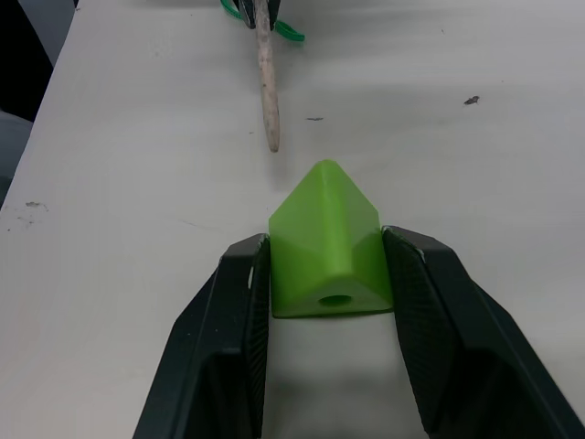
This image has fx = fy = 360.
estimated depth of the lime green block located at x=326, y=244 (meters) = 0.078
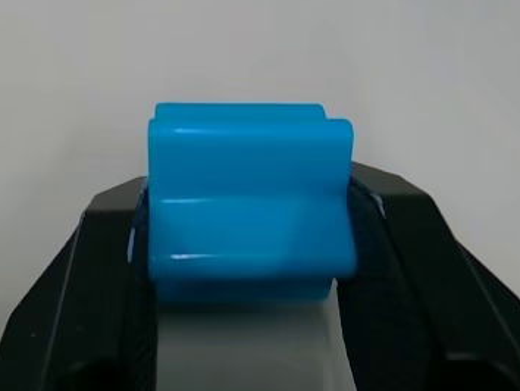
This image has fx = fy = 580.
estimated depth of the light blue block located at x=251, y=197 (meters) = 0.085
